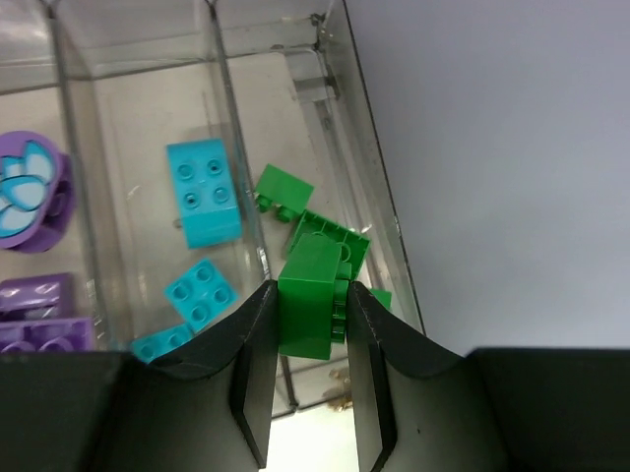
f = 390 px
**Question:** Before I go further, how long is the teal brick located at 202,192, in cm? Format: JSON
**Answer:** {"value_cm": 5.9}

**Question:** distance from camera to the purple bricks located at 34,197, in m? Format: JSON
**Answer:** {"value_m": 0.198}

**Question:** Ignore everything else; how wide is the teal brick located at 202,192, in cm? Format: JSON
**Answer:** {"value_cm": 3.2}

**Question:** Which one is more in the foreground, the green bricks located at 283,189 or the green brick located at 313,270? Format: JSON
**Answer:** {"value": "green brick"}

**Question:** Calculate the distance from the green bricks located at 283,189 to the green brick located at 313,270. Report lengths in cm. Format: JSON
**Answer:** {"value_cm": 10.5}

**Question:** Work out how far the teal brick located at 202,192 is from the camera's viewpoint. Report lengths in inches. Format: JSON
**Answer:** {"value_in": 8.4}

